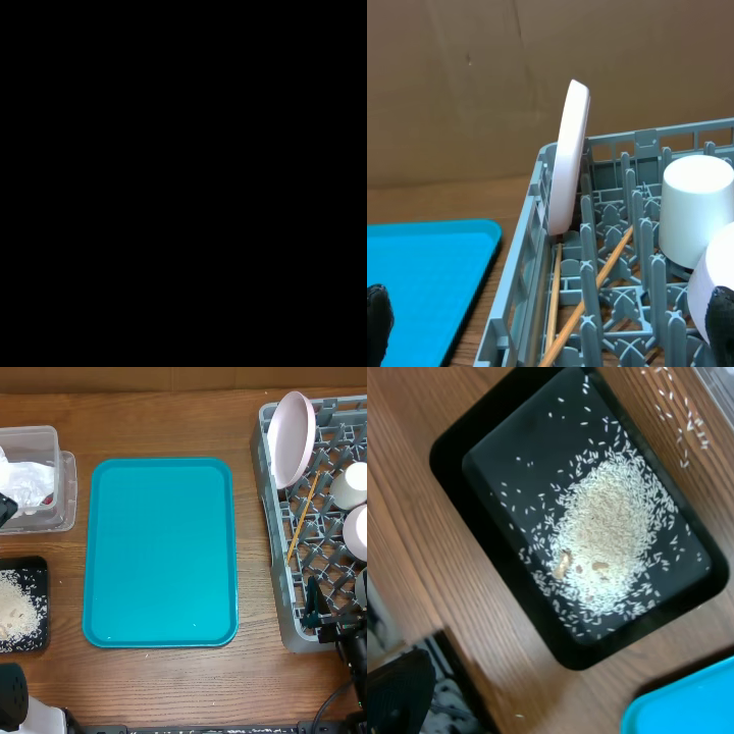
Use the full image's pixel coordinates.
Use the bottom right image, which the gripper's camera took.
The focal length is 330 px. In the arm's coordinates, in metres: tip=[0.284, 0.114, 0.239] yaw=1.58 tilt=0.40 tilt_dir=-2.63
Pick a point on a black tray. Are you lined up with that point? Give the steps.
Black tray: at (486, 469)
Where the gripper would land: (640, 560)
Error right in the picture ~ -0.168 m
Error up in the picture ~ 0.094 m
Picture right, in the arm's axes = (cos(yaw), sin(yaw)) = (cos(1.58), sin(1.58)) = (-0.009, 1.000)
Picture up, in the arm's axes = (-sin(yaw), cos(yaw)) = (-1.000, -0.009)
Move = error right * picture right + error up * picture up = -0.168 * (-0.009, 1.000) + 0.094 * (-1.000, -0.009) = (-0.092, -0.169) m
New position = tip + move = (0.284, 0.114) + (-0.092, -0.169) = (0.192, -0.055) m
Length of the move = sqrt((-0.092)**2 + (-0.169)**2) = 0.192 m
Lined up (within 0.02 m)? 0.192 >= 0.02, so no
